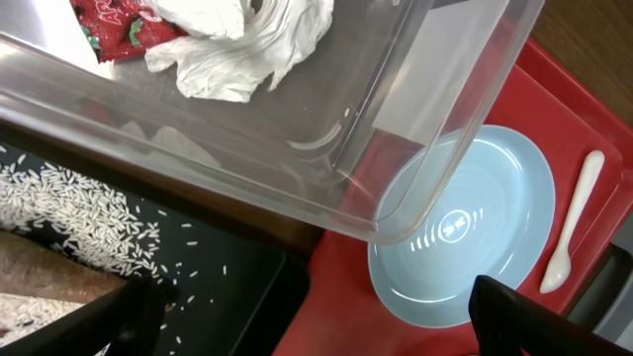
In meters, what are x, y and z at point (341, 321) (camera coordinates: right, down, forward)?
(0.022, 0.127, 0.285)

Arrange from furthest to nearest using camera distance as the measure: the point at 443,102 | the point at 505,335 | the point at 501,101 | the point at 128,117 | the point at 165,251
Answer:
the point at 501,101 > the point at 165,251 > the point at 128,117 > the point at 443,102 > the point at 505,335

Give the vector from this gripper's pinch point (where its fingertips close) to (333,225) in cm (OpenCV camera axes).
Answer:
(0.8, -1.3, 5.0)

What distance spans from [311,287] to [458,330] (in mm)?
177

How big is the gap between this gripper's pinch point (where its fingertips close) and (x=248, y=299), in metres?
0.18

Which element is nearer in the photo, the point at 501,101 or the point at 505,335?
the point at 505,335

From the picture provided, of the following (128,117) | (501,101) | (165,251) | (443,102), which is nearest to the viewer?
(443,102)

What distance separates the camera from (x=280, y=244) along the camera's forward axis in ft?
0.83

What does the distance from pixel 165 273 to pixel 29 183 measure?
0.330 ft

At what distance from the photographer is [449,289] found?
306 mm

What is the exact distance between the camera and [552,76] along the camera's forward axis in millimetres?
265

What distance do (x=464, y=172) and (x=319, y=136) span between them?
0.13 metres

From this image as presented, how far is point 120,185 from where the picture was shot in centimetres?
20.9

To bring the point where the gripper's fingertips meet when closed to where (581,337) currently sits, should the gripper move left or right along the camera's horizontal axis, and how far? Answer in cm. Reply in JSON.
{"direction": "right", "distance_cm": 5.0}

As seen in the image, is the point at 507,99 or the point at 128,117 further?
the point at 507,99

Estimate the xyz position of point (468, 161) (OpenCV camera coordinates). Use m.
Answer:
(0.129, -0.015, 0.274)

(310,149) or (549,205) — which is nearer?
(310,149)

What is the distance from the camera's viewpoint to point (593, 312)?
35.6 centimetres

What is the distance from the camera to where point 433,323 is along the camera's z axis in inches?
11.53

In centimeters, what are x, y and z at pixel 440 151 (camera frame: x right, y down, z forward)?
(5.7, -1.3, 14.8)

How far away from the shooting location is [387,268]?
0.917 ft

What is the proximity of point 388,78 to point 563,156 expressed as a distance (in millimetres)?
206

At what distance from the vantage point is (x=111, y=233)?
0.21m

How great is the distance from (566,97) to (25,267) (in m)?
0.42

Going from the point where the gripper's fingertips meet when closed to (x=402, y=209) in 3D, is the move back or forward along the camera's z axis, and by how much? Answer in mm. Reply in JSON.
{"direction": "forward", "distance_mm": 58}

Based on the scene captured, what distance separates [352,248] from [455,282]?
0.12 m

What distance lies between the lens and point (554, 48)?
0.27 m
